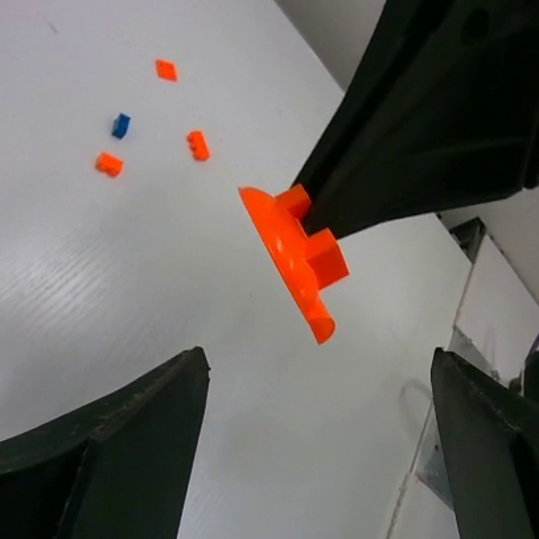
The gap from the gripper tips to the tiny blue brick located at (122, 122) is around 32.2 centimetres.
